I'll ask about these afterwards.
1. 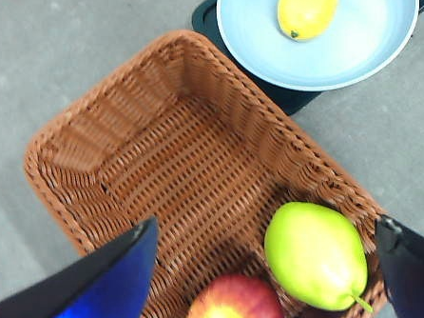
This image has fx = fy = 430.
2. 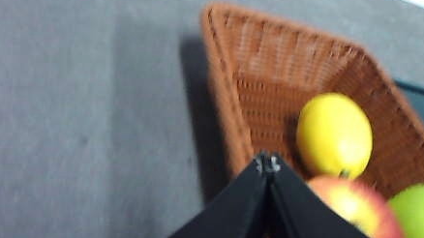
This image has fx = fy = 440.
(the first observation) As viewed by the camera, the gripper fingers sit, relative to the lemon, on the left.
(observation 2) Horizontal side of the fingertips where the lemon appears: right
